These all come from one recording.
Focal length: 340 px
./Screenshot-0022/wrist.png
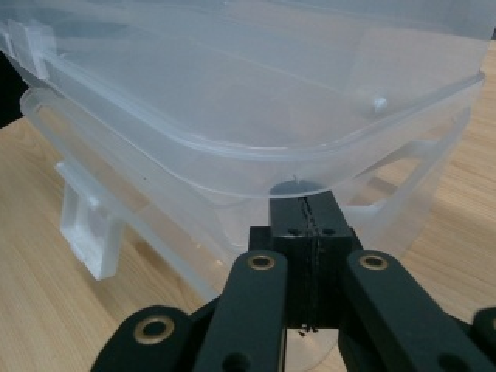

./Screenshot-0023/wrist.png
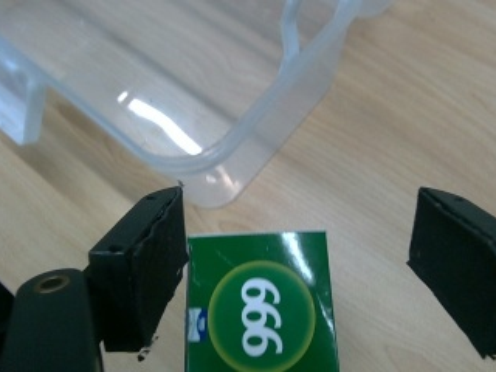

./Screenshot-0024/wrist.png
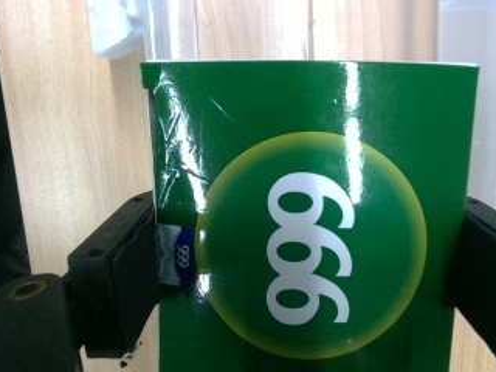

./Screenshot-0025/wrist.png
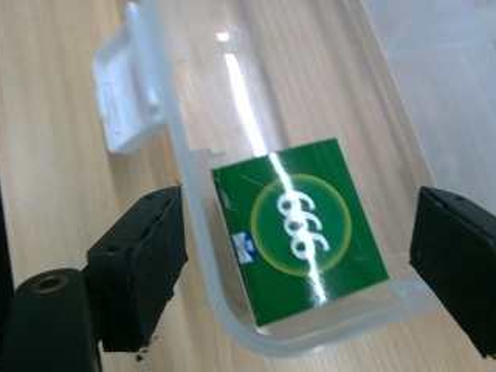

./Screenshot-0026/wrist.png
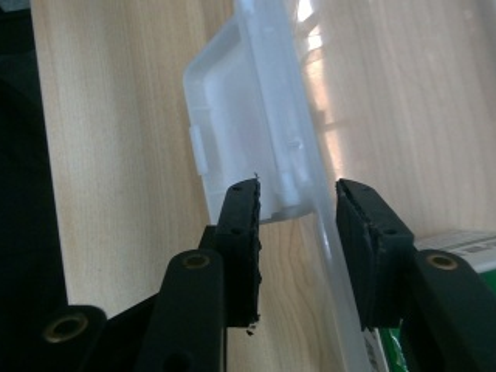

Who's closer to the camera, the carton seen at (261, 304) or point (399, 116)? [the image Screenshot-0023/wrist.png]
carton seen at (261, 304)

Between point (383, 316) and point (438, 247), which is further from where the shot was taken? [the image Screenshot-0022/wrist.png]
point (438, 247)

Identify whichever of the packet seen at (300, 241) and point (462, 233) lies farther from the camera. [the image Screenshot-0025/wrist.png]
packet seen at (300, 241)

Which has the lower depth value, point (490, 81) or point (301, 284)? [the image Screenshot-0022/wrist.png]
point (301, 284)

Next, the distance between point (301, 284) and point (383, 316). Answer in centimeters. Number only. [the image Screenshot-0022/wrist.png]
2.9

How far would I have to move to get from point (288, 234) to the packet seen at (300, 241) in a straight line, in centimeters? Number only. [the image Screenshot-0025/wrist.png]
0.7

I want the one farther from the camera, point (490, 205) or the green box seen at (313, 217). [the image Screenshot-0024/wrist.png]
point (490, 205)

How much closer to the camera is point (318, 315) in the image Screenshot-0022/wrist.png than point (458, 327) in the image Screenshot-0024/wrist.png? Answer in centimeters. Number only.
17.5

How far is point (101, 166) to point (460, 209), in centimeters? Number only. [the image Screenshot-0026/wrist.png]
19.6

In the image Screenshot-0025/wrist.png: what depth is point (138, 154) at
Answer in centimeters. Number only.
26.2

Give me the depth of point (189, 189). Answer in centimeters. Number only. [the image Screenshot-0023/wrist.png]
27.1

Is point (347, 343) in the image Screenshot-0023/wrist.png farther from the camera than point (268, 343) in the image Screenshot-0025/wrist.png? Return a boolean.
True

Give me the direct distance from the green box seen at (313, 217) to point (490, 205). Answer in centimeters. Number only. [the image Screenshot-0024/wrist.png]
23.7

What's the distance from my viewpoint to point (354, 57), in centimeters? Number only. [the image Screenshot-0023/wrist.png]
30.8

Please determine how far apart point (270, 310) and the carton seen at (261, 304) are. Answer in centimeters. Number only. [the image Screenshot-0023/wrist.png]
0.5

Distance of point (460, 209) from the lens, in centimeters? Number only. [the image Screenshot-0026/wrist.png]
17.4

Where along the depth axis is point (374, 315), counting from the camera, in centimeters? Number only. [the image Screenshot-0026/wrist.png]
7.5

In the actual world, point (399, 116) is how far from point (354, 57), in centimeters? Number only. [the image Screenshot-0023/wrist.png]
7.1

